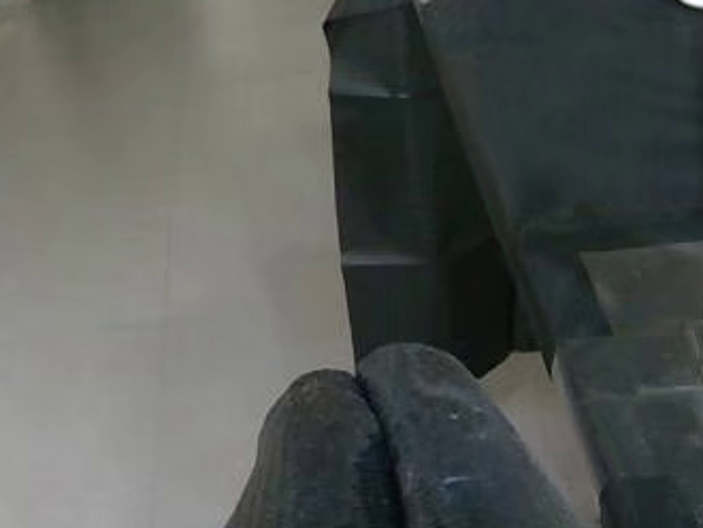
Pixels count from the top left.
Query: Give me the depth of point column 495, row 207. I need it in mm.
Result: 373 mm
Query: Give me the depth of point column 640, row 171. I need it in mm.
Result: 371 mm
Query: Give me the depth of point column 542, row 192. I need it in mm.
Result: 370 mm
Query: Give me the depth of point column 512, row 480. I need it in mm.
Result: 70 mm
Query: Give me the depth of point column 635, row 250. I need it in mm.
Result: 327 mm
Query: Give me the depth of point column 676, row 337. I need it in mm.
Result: 277 mm
